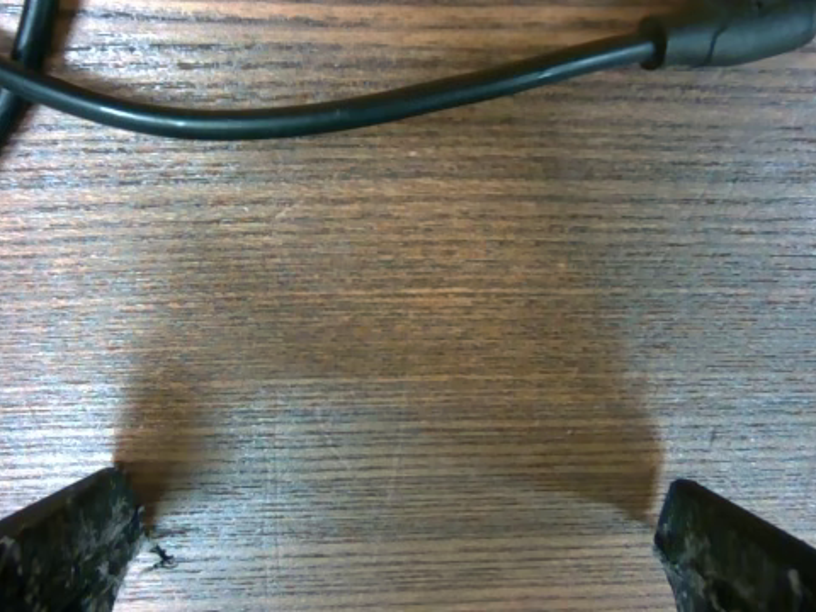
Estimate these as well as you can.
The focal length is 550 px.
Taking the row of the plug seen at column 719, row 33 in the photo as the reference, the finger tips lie below it.
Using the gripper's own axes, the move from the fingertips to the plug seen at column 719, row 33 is 4 cm to the right, 7 cm up and 1 cm forward.
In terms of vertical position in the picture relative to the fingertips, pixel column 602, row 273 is further up.
